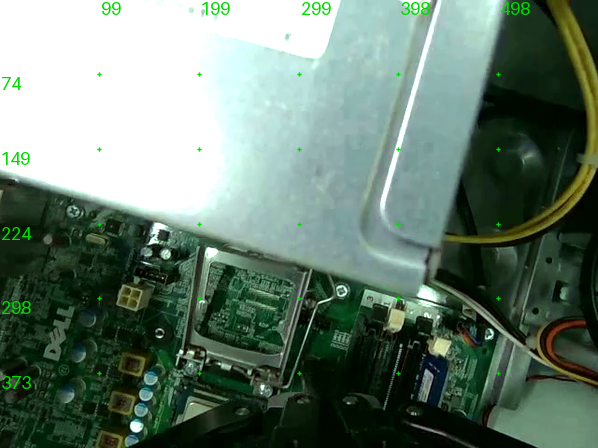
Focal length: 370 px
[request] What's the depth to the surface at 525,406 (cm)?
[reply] 18.9
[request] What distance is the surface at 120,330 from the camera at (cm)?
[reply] 17.6
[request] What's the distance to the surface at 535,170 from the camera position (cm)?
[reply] 19.2
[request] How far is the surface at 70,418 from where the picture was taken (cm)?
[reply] 17.4
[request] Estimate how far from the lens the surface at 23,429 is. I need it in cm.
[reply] 17.4
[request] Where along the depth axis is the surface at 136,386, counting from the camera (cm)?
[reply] 17.3
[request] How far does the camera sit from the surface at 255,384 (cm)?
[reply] 17.4
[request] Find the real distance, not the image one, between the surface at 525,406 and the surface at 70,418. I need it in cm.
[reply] 22.7
